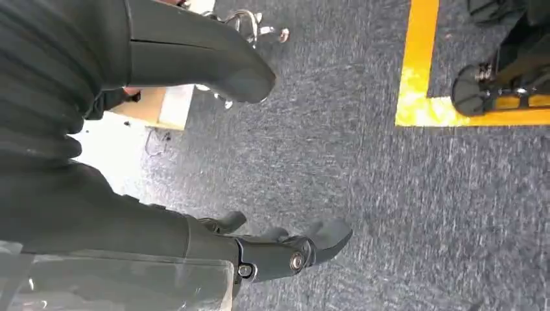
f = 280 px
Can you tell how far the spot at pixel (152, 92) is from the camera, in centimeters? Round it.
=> 126 centimeters
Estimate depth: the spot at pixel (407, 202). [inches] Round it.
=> 22 inches
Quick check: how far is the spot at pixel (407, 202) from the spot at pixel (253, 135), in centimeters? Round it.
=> 53 centimeters
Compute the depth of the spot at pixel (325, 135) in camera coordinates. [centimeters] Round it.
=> 73 centimeters
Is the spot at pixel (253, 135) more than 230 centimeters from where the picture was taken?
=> No
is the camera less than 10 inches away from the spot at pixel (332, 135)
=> No
